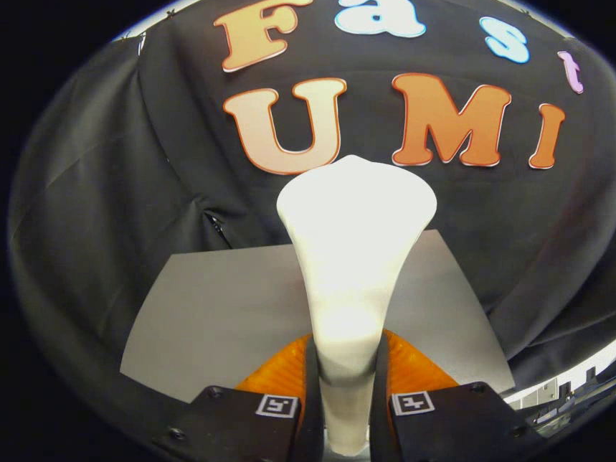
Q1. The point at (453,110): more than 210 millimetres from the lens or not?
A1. yes

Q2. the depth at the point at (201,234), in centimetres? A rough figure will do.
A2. 72 centimetres

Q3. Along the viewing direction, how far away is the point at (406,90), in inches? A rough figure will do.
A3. 19 inches

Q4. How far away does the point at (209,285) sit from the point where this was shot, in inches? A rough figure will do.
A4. 13 inches

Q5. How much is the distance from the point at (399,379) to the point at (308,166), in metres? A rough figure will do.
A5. 0.69 metres

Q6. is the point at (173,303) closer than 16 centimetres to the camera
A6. no

